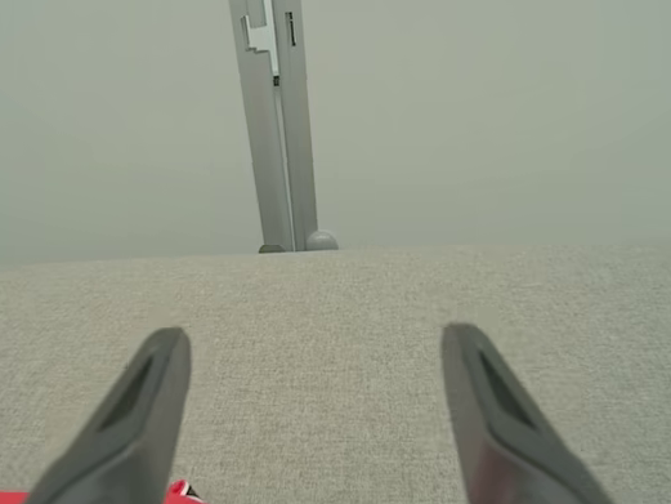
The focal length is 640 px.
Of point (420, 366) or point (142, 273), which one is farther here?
point (142, 273)

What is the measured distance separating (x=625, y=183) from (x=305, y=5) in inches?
13.82

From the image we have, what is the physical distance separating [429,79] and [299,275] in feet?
0.922

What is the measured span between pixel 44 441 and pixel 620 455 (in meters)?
0.255

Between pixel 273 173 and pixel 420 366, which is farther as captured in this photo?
pixel 273 173

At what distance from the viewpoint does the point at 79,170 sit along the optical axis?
2.208 feet

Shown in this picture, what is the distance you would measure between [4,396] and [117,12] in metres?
0.420

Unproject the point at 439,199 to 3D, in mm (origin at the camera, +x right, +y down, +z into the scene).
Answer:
(105, -53, 661)

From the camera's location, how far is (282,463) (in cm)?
26.7

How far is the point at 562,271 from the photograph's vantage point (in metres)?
0.416

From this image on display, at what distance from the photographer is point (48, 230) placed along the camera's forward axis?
2.315ft

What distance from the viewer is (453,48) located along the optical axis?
0.602 meters

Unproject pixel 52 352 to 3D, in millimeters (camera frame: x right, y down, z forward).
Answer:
(-163, 58, 352)

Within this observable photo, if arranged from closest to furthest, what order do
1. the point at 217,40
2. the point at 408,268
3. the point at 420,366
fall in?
the point at 420,366
the point at 408,268
the point at 217,40

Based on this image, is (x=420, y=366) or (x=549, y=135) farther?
(x=549, y=135)

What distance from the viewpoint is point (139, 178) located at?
0.671m

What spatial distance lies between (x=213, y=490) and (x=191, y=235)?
467 mm

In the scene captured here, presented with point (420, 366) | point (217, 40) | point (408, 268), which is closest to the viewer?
point (420, 366)

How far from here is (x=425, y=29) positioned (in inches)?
23.50

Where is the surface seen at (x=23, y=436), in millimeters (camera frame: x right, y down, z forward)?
(-149, 88, 288)

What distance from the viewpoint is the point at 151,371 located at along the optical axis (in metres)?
0.093

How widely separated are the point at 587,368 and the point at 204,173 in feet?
1.488

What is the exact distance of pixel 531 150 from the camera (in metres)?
0.636
